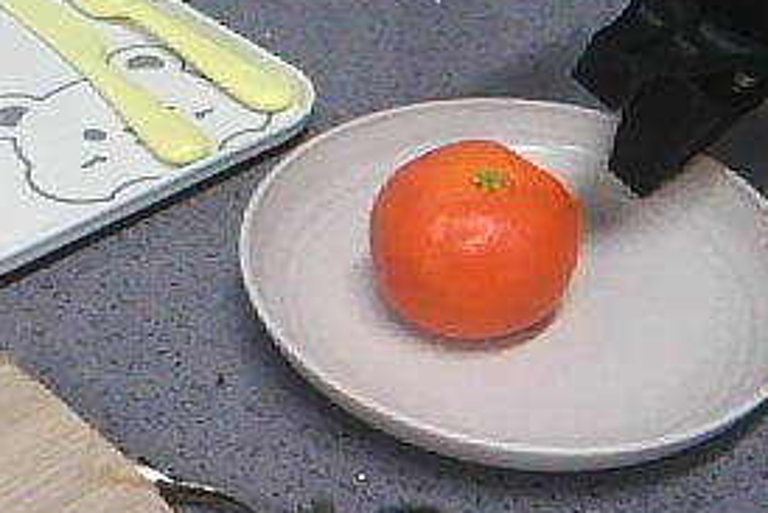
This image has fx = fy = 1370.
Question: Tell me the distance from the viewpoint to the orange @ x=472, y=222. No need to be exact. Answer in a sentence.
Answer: The camera is 45cm from the orange @ x=472, y=222.

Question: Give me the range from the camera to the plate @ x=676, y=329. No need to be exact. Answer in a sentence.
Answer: It's 49cm away.

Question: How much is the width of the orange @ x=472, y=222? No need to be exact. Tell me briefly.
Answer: Just about 7cm.

